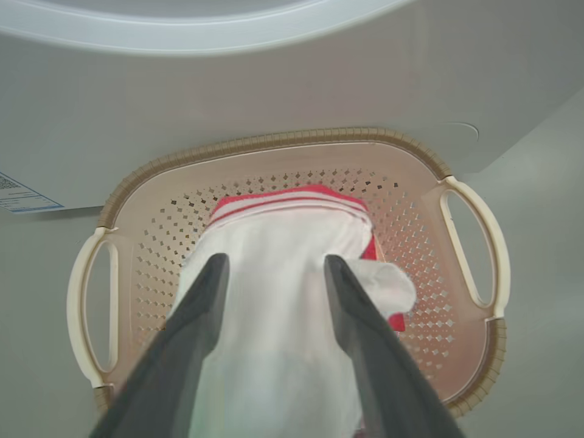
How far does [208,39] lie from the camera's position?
16.8 centimetres

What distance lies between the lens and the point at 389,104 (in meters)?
0.24

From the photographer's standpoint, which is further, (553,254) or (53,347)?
(553,254)

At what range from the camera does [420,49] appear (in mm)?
193

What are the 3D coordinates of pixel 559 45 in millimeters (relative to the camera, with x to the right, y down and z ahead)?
(185, -120, 204)

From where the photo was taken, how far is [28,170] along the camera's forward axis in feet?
0.81

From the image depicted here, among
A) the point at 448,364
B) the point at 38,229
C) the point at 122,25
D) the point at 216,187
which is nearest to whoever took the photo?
the point at 122,25

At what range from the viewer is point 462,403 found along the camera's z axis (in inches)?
6.82

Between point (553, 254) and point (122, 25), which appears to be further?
point (553, 254)

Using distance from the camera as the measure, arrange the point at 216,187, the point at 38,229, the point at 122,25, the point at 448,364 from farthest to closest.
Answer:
the point at 38,229, the point at 216,187, the point at 448,364, the point at 122,25

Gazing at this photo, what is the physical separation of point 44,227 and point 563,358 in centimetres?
63.0

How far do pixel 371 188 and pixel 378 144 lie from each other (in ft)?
0.17

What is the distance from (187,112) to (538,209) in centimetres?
44.3

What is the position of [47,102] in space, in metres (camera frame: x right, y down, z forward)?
(-0.160, -0.076, 0.185)

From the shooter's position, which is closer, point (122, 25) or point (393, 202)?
point (122, 25)

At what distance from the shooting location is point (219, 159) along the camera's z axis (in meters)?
0.25

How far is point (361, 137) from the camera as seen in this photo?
25.2cm

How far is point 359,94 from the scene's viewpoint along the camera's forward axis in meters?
0.22

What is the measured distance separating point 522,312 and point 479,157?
18.7 centimetres

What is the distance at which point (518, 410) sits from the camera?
0.30 meters

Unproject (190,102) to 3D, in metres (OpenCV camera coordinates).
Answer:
(-0.071, -0.080, 0.206)

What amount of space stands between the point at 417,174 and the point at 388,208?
0.06 meters

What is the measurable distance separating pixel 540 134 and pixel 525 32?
1.079 ft
